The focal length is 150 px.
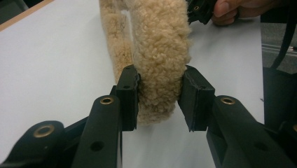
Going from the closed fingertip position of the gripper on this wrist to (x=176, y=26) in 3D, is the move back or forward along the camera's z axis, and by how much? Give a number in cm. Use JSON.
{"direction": "back", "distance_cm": 1.9}

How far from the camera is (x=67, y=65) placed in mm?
244

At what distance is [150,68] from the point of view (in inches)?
3.67

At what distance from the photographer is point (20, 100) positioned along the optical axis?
0.205m

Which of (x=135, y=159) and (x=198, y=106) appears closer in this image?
(x=198, y=106)

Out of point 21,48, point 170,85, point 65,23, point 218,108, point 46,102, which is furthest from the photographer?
point 65,23

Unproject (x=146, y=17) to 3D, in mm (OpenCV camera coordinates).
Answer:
(-1, -38, 86)

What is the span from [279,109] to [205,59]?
166 millimetres

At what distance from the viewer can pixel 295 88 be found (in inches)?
10.98

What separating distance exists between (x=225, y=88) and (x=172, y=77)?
0.380ft

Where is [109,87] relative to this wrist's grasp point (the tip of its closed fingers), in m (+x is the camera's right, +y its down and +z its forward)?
(-0.057, 0.009, 0.096)

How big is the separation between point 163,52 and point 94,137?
0.059 m

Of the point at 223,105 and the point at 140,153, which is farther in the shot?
the point at 140,153

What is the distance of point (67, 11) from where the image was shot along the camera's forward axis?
38.3cm

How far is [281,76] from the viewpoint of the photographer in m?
0.300

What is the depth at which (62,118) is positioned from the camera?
179mm

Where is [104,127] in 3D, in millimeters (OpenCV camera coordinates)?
(-18, 17, 60)

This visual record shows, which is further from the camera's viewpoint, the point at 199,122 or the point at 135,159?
the point at 135,159

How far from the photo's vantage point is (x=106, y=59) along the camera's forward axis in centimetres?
24.2

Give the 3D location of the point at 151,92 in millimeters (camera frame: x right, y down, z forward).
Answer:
(2, 5, 99)

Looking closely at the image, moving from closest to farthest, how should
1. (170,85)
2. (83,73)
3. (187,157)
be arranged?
(170,85) → (187,157) → (83,73)

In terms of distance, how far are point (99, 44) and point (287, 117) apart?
1.117 ft

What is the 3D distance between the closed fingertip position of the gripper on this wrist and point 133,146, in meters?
0.081

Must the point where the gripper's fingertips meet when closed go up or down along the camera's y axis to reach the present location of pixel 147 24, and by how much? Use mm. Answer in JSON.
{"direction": "up", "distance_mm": 29}

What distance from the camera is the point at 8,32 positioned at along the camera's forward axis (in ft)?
1.123

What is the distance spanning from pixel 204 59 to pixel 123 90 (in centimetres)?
17.0

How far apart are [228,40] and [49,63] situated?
0.294 meters
